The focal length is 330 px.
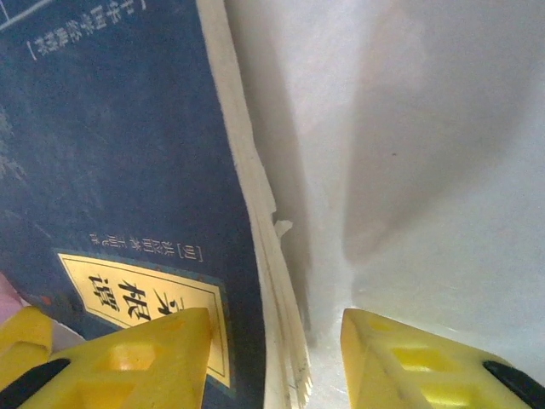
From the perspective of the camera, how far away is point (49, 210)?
0.426ft

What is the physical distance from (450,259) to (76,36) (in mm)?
105

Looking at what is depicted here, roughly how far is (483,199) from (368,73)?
0.04 metres

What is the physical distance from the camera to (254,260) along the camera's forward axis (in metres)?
0.08

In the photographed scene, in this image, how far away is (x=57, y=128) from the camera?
0.10 meters

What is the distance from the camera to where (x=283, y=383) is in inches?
3.36

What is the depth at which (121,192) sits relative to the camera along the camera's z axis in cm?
9.9

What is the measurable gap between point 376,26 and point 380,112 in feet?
0.05

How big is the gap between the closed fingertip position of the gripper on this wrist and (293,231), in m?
0.03

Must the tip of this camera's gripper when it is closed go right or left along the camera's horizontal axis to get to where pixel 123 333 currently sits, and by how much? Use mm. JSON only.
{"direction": "left", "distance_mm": 35}

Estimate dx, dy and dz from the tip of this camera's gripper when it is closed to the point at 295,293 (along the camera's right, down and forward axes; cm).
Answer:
(0.7, -0.6, 1.1)

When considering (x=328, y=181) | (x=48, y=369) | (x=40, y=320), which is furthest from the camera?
(x=40, y=320)

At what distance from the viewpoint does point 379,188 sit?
7.7 cm

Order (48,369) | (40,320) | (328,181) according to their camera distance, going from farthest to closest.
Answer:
1. (40,320)
2. (328,181)
3. (48,369)

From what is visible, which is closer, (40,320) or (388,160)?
(388,160)

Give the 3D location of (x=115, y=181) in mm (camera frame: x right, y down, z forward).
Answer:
(-46, -6, 98)

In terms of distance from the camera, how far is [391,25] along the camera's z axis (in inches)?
2.40

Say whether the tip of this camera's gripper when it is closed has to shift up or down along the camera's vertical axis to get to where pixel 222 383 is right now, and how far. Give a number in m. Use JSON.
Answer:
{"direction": "down", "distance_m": 0.024}

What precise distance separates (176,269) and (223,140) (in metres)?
0.05

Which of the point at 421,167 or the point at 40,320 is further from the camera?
the point at 40,320

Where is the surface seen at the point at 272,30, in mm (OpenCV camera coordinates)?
(0, -37, 71)

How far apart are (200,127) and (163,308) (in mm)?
67

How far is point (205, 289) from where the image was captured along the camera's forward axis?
94 millimetres

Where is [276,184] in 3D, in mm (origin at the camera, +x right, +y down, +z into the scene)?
(2, -5, 89)

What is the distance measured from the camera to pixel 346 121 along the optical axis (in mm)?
73

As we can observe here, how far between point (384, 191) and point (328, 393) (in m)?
0.09

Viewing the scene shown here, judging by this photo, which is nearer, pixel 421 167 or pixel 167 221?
pixel 421 167
